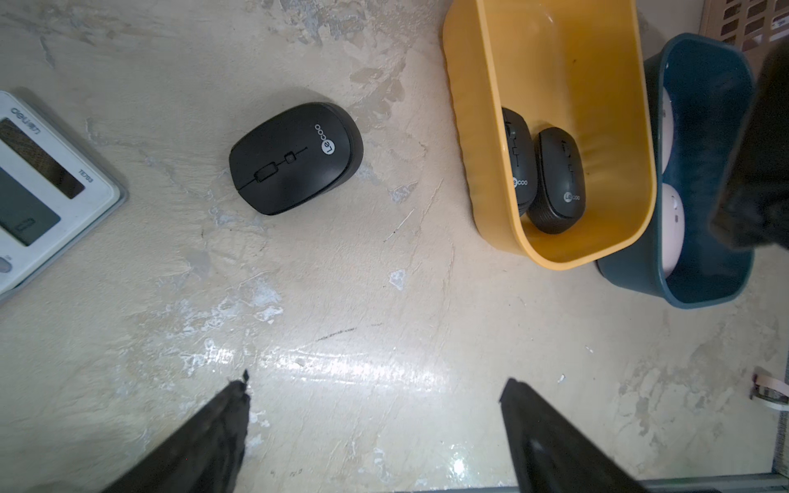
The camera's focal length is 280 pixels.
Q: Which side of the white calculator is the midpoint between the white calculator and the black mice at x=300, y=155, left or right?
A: right
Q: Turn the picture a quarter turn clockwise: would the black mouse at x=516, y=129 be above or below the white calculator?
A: below
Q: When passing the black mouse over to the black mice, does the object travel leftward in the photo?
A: yes
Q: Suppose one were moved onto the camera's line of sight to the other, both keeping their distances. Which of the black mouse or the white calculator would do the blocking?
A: the white calculator
